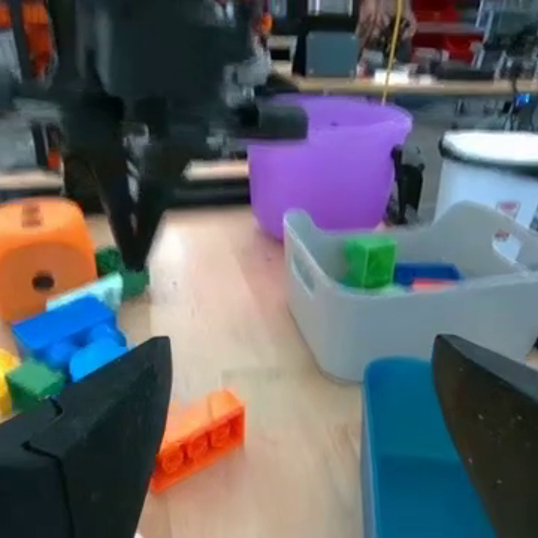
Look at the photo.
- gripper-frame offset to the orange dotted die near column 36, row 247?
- 17.6 centimeters to the left, 5.6 centimeters down, 25.3 centimeters forward
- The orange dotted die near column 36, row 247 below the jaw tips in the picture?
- No
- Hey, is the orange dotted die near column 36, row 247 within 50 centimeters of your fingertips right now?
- Yes
